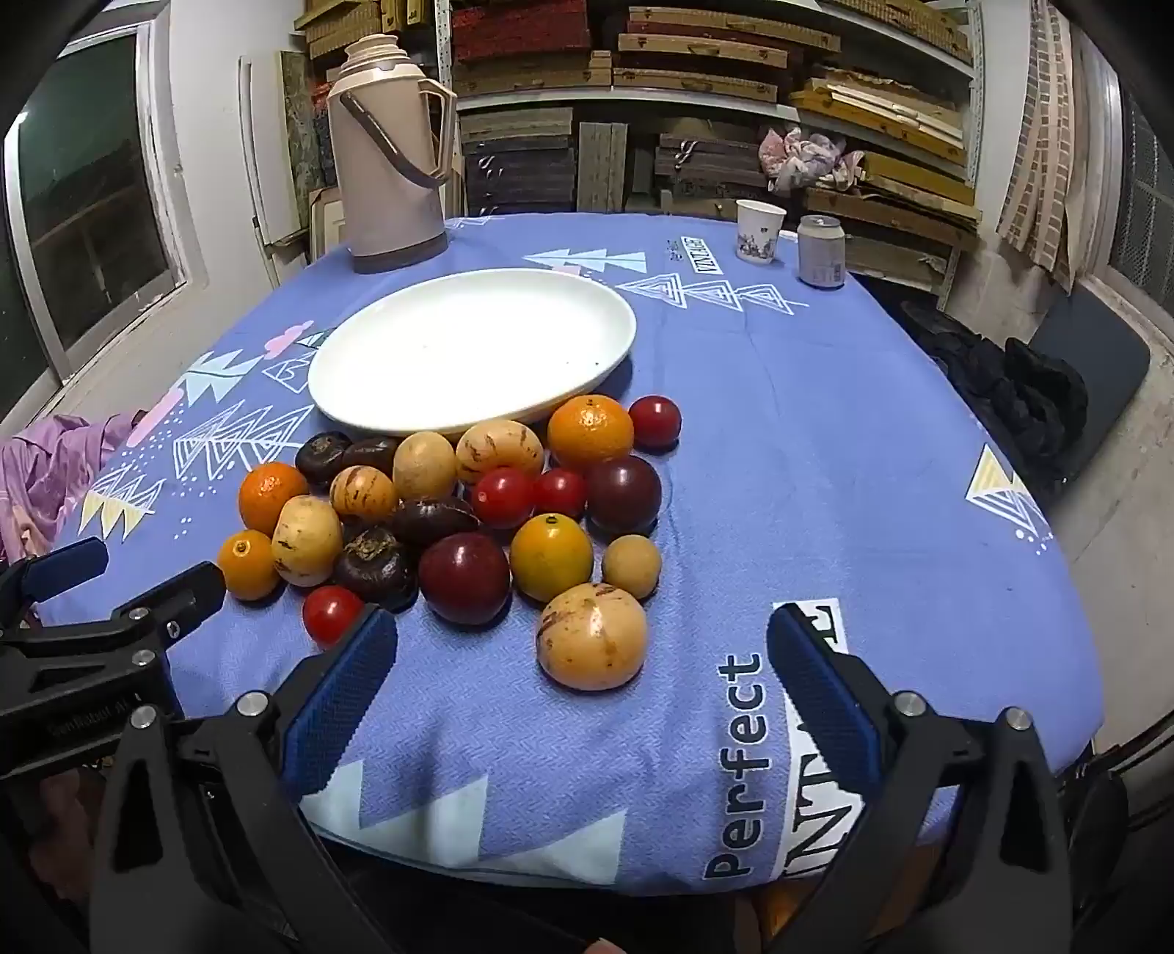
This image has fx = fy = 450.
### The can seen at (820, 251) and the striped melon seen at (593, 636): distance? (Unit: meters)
Roughly 0.545 m in a straight line.

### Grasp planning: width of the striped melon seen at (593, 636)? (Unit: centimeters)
I'd say 4.2 cm.

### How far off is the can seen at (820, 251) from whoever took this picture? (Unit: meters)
About 0.452 m from the camera.

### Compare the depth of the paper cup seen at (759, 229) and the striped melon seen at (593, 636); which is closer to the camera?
Should be the striped melon.

